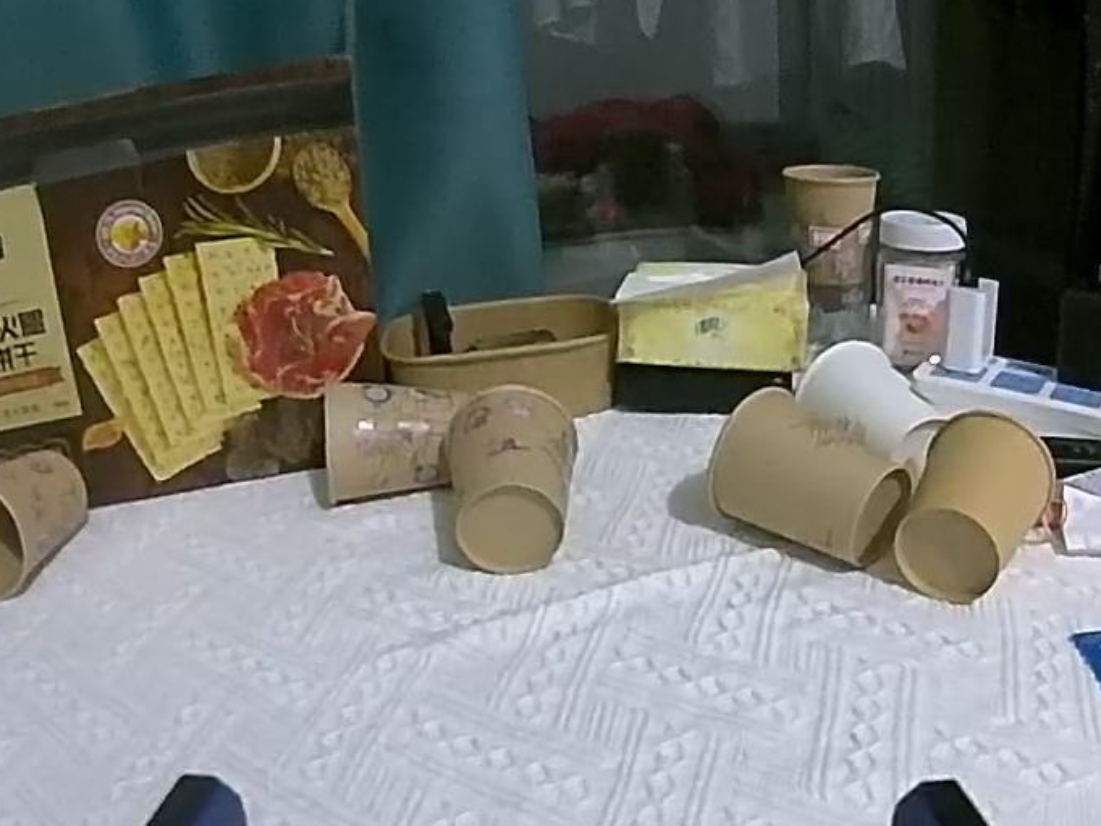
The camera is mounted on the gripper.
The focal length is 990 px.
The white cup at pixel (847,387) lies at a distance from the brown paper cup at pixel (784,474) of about 0.098 m.
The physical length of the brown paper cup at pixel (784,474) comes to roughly 0.095 m.
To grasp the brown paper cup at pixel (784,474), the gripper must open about 0.061 m.
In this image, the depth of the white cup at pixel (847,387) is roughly 0.540 m.
